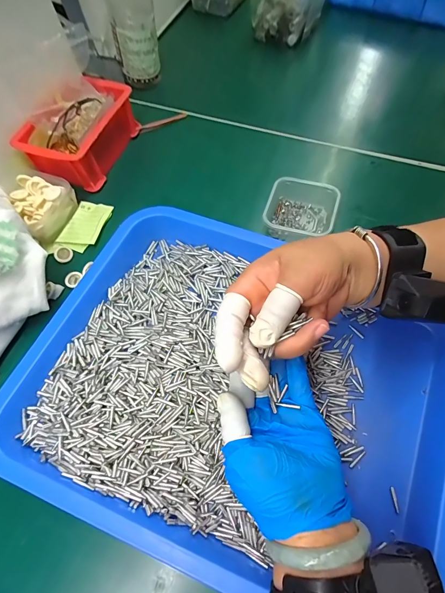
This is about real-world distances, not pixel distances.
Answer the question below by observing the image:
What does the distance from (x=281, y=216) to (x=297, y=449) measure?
0.285 metres

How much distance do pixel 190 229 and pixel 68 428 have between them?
235 millimetres

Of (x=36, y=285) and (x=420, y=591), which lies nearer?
(x=420, y=591)

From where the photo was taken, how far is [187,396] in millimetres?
280

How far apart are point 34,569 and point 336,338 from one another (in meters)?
0.329

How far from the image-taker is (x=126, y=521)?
21.7 centimetres

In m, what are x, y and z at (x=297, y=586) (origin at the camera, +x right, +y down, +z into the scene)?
(0.041, 0.162, 0.149)

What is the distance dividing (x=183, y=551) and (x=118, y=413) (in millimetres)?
124

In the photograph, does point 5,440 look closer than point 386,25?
Yes

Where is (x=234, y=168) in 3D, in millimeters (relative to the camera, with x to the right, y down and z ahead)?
(19, -167, 439)

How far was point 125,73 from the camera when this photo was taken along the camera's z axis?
54.9 cm

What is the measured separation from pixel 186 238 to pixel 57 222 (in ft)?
0.515

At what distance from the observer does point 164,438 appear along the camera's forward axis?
0.265m

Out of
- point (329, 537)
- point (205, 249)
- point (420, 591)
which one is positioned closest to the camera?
point (420, 591)

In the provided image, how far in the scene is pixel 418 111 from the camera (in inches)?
21.61

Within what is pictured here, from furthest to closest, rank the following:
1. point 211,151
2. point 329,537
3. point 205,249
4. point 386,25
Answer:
point 386,25 > point 211,151 > point 205,249 > point 329,537

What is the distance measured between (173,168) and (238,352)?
0.349 meters

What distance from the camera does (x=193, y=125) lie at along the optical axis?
1.637 ft

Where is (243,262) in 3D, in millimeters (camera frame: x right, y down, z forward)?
(26, -35, 357)

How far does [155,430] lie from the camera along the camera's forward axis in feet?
0.887

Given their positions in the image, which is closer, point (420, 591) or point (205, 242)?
point (420, 591)

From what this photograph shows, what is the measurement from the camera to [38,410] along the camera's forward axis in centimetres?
28.4

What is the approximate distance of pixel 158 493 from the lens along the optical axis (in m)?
0.240
